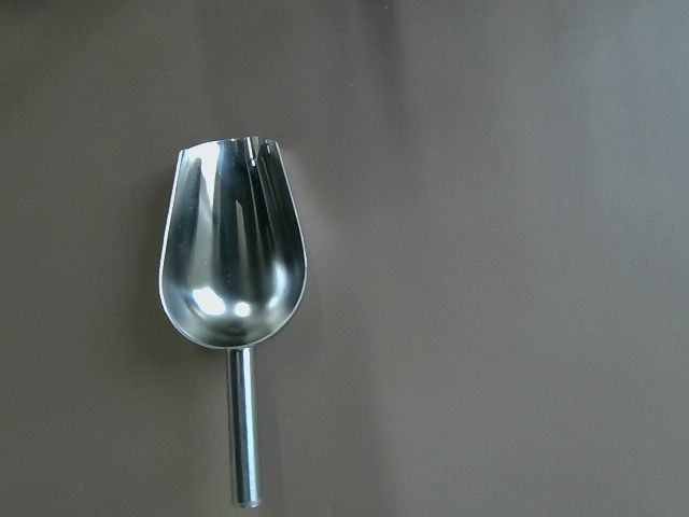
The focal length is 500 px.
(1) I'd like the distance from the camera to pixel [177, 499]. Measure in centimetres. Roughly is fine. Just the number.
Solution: 36
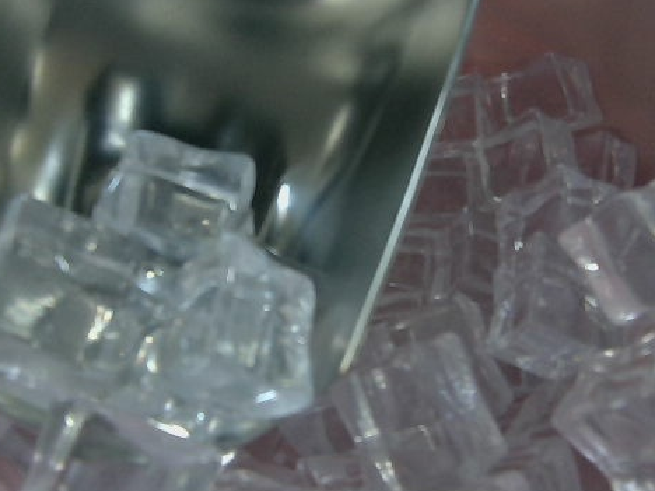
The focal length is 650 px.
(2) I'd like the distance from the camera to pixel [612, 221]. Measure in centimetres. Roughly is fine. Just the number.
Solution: 13
